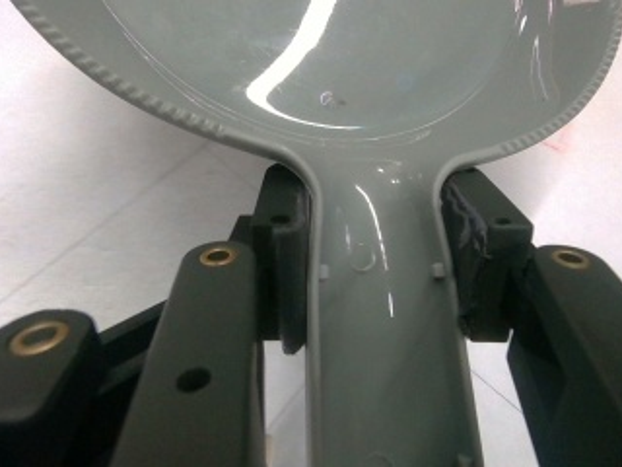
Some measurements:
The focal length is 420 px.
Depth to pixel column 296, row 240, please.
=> 7.8 cm
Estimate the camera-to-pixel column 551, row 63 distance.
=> 12.1 cm
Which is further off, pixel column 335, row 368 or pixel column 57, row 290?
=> Pixel column 57, row 290
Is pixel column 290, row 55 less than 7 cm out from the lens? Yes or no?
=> No
